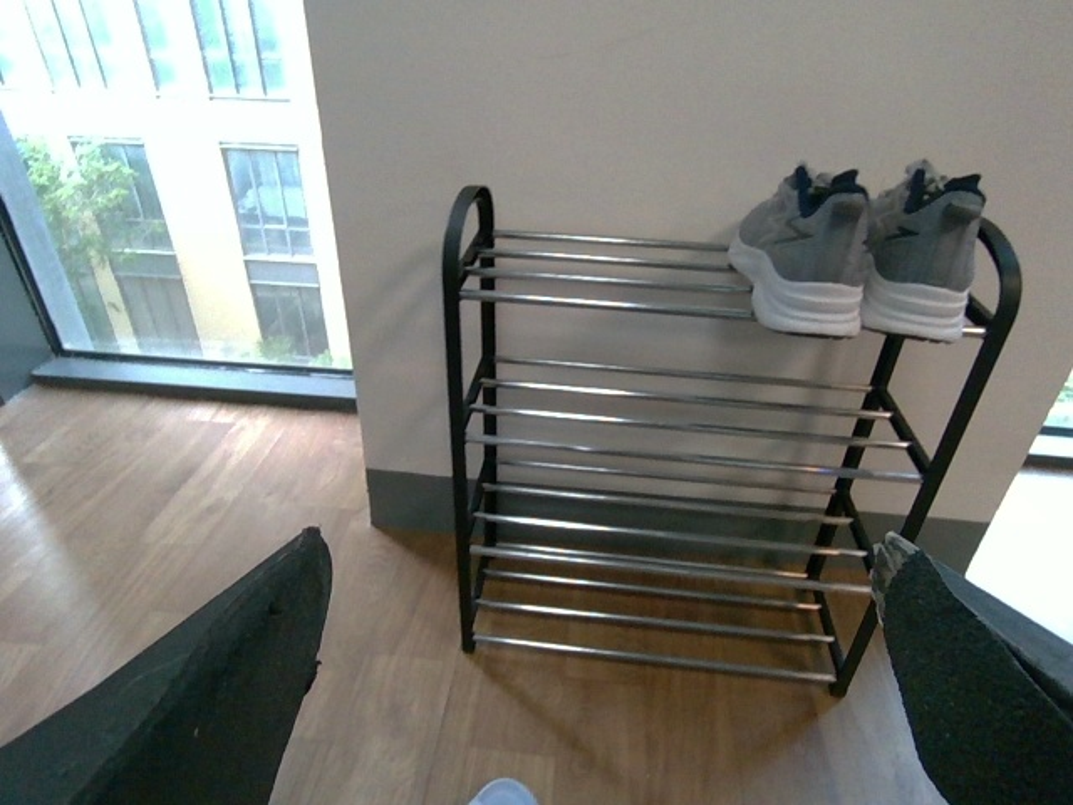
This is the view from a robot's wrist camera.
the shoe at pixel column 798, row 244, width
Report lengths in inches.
Best guess: 4.5 inches.
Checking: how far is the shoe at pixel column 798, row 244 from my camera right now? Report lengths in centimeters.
52.9 centimeters or so.
